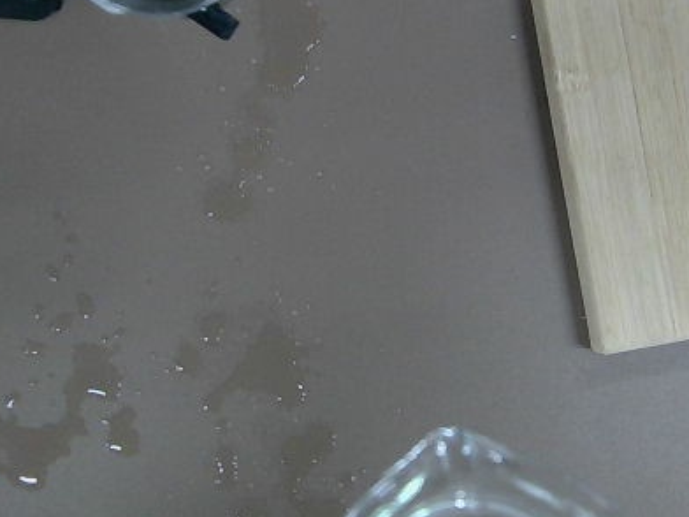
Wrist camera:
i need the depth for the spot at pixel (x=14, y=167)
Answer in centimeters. about 42.4 centimeters
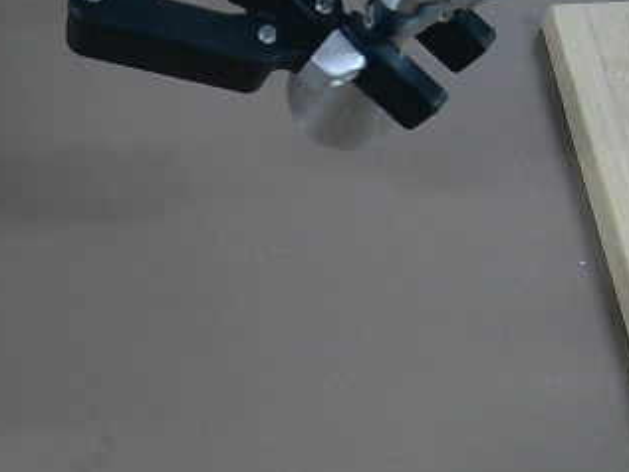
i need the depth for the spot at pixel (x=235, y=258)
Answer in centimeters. about 45.8 centimeters
